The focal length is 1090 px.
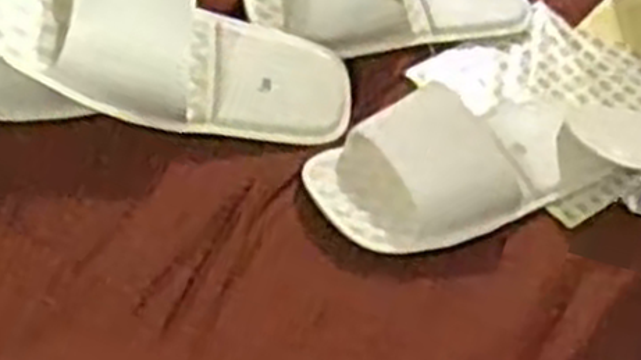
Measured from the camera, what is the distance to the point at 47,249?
0.664 meters

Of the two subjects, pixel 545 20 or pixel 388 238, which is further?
pixel 545 20

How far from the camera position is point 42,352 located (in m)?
0.619

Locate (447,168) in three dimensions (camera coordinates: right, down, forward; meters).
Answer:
(0.082, -0.008, 0.736)

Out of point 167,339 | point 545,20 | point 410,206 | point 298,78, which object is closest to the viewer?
point 167,339

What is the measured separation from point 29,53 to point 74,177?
0.087 metres

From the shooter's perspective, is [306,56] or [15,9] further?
[306,56]

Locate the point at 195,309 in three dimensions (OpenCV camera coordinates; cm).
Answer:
(-7.7, 8.0, 67.4)

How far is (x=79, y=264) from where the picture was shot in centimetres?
66.4

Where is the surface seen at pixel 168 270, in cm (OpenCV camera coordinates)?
(-9.5, 5.7, 68.5)

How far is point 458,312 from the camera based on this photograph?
715mm

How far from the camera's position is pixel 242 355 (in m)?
0.664

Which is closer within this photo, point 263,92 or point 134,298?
point 134,298

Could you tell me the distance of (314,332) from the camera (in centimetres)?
68.7

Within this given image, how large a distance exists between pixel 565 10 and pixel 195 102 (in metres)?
0.347

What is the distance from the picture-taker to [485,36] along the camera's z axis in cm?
86.9

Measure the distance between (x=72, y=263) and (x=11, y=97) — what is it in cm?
14.0

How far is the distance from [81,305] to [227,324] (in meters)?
0.091

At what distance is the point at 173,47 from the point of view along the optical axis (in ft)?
2.394

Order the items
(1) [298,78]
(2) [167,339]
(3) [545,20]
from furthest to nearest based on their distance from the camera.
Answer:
(3) [545,20], (1) [298,78], (2) [167,339]

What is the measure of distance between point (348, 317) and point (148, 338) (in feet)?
0.427

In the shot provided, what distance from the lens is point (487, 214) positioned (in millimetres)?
749

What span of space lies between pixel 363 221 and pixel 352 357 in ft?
0.318
